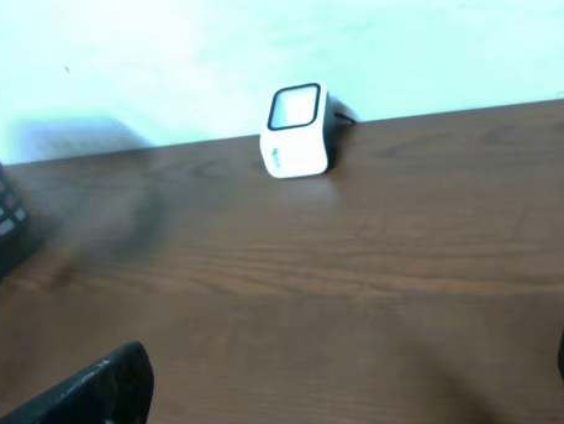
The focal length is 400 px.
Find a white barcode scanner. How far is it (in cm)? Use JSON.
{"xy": [295, 137], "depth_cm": 50.4}
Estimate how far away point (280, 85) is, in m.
0.615
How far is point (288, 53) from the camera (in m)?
0.580
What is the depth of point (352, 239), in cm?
42.4
